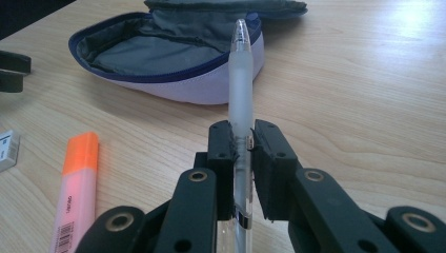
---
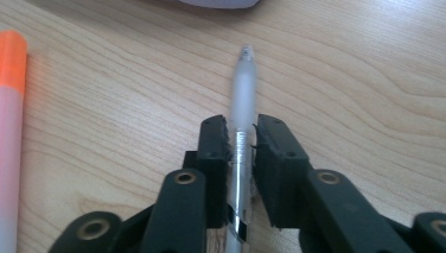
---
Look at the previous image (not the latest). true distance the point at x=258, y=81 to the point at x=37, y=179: 21.9 cm.
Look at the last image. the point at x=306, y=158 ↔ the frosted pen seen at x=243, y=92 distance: 4.0 cm.
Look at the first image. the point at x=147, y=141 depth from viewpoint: 20.3 cm.
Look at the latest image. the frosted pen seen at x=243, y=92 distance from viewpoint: 10.1 cm.
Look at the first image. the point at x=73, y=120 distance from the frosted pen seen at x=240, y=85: 22.0 cm.
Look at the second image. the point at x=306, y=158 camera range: 7.1 cm.
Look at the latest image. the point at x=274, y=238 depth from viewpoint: 9.7 cm.
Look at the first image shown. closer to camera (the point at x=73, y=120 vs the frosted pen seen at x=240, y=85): The frosted pen seen at x=240, y=85.
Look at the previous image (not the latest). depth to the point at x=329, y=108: 19.0 cm.
